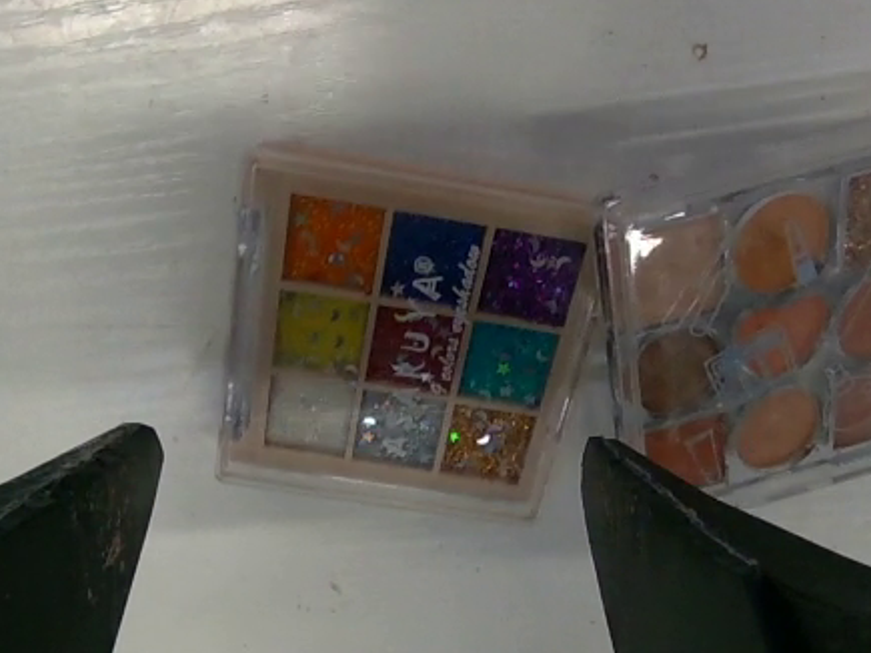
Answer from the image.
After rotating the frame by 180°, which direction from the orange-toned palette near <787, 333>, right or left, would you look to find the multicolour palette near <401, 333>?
right
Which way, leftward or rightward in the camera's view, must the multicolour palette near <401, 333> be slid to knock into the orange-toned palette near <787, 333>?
rightward
